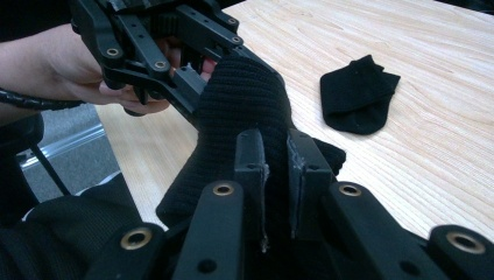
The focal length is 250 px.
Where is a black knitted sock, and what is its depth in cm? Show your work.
Location: (357, 86)
Opposite edges: (321, 82), (388, 103)
Apparent size = √((388 - 321)² + (103 - 82)²) = 70 px
Real size ≈ 8.2 cm
Distance from the camera = focal length × real size / apparent size = 250 × 8.2 / 70 = 29.3 cm
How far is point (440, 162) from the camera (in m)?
0.244
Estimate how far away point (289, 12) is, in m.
0.496
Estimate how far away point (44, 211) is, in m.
0.271
